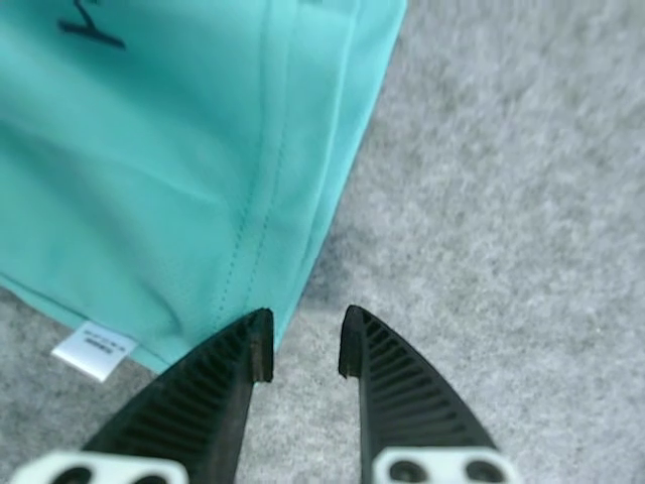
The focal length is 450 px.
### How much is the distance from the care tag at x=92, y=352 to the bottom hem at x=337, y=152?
about 87 mm

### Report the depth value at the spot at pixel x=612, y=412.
about 147 mm

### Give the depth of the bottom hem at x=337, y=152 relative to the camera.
about 127 mm

